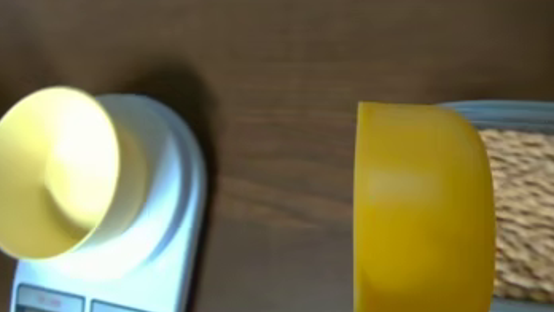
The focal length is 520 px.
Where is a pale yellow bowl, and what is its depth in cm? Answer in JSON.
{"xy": [61, 177], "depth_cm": 39.2}
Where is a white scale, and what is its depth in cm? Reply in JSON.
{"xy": [101, 296], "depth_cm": 39.1}
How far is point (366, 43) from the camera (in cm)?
38.9
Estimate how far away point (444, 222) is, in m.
0.108
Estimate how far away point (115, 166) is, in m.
0.329
